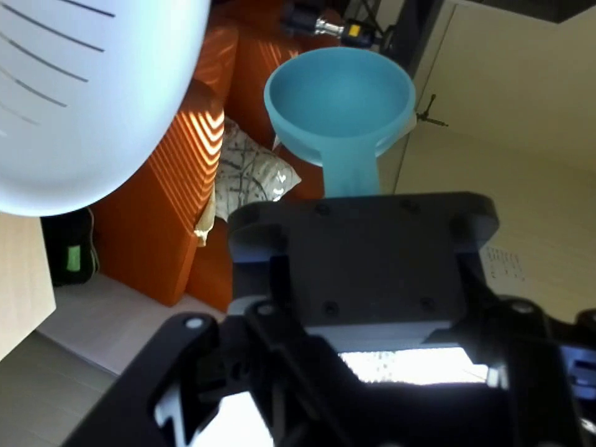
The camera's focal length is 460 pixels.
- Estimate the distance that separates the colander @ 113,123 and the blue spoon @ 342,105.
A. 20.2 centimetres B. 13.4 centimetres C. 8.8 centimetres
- A
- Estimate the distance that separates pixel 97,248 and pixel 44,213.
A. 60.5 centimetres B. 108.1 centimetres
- B
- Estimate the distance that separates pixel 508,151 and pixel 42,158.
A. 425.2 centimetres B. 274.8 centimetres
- B
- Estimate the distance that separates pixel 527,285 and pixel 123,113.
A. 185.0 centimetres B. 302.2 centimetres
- A
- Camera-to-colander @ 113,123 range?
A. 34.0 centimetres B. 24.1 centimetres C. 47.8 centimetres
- A
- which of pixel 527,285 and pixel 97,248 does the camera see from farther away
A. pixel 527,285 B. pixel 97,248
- A
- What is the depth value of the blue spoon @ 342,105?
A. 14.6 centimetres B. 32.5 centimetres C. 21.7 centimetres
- C
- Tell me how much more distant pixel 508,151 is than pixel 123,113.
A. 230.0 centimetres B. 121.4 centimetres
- A
